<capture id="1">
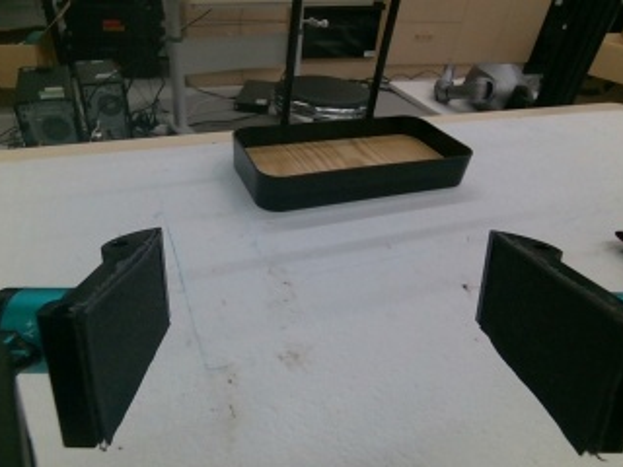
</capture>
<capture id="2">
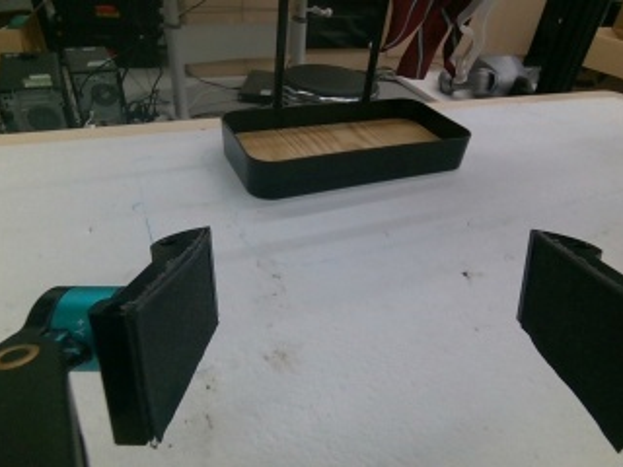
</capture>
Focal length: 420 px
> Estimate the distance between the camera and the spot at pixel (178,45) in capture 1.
1.640 m.
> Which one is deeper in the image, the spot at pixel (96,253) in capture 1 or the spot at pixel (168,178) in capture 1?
The spot at pixel (168,178) in capture 1.
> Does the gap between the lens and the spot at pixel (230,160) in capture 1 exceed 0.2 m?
Yep.
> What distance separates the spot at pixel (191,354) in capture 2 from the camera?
0.087 m.
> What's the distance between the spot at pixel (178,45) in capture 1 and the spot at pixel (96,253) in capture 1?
1.618 m.
